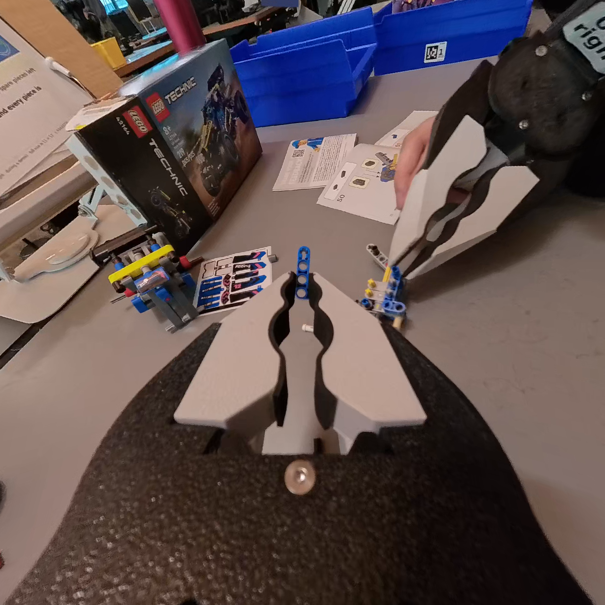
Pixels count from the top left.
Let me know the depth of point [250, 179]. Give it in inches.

15.5 inches

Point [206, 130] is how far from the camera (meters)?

0.305 meters

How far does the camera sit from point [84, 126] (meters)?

0.215 meters

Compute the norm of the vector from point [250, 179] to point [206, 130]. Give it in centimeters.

9.7 centimeters

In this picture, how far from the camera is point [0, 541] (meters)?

0.167 meters

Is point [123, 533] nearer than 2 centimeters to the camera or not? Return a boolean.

false

